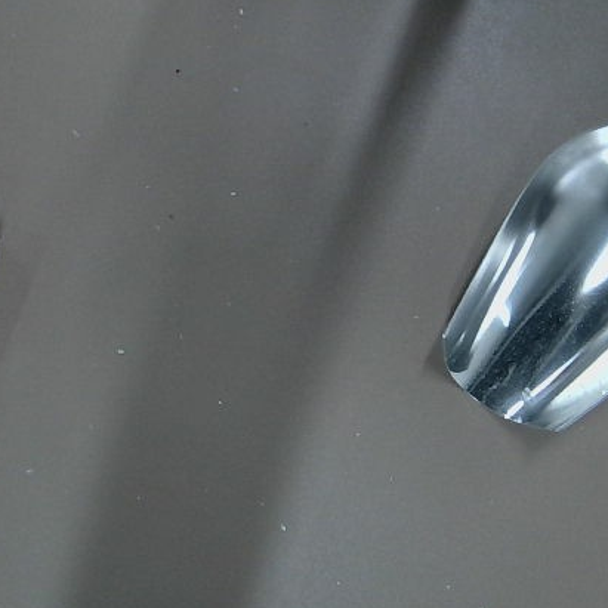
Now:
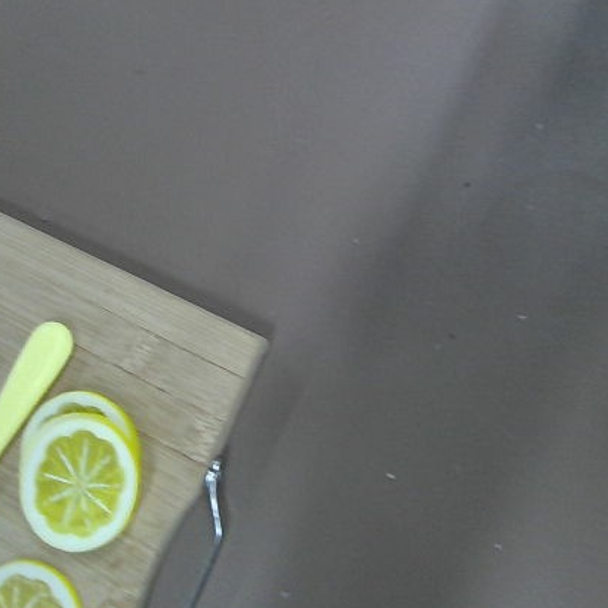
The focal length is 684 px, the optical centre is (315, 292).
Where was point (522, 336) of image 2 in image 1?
[234, 211]
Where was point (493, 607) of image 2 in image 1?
[220, 458]
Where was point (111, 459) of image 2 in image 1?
out of view
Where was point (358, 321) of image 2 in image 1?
[82, 209]
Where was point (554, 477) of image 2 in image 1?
[267, 336]
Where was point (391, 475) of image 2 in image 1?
[122, 351]
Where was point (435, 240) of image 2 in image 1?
[150, 126]
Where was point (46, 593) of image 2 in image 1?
out of view
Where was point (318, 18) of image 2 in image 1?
out of view
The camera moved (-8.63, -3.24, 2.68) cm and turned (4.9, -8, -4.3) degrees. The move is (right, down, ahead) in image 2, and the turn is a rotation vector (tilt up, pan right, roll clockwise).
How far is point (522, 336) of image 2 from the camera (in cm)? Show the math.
Same point in image 1: (234, 211)
Lens distortion: small
With the camera's turn undone = (234, 211) rotated by (-4.9, 8, 4.3) degrees = (334, 268)
Disparity in x = 334 - 522 = -188 px
Pixels from centre = 334 - 315 = 19 px
Depth = (focal length · move right - pixels from centre · move ahead) / disparity = (684 · (-8.63) - 19 · 2.68) / (-188) = (-5902.92 - 50.92) / (-188) = -5953.84 / (-188) = 31.7 cm
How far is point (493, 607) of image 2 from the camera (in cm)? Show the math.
Same point in image 1: (220, 458)
Lens distortion: small
With the camera's turn undone = (220, 458) rotated by (-4.9, 8, 4.3) degrees = (300, 515)
Disparity in x = 300 - 493 = -193 px
Pixels from centre = 300 - 315 = -15 px
Depth = (focal length · move right - pixels from centre · move ahead) / disparity = (684 · (-8.63) - (-15) · 2.68) / (-193) = (-5902.92 - (-40.2)) / (-193) = -5862.72 / (-193) = 30.4 cm
